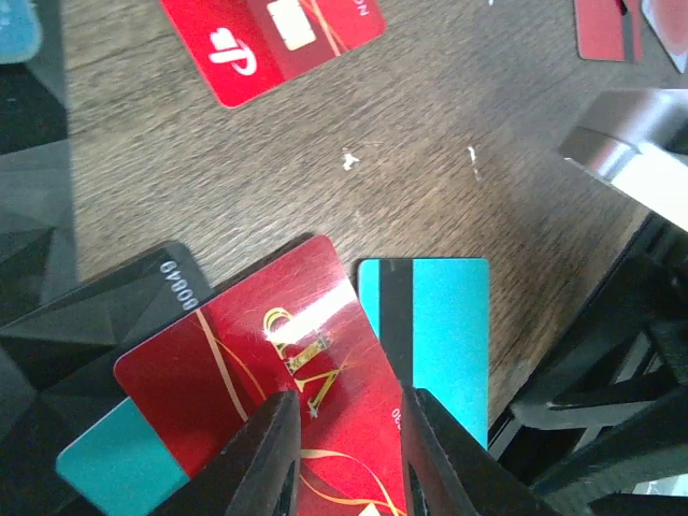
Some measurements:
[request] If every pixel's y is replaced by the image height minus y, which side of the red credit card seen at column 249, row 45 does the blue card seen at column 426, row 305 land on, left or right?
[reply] right
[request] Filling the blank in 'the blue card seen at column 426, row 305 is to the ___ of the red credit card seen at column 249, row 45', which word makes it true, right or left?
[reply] right
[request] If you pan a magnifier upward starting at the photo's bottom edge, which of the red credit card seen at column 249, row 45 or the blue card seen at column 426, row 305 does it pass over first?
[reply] the blue card
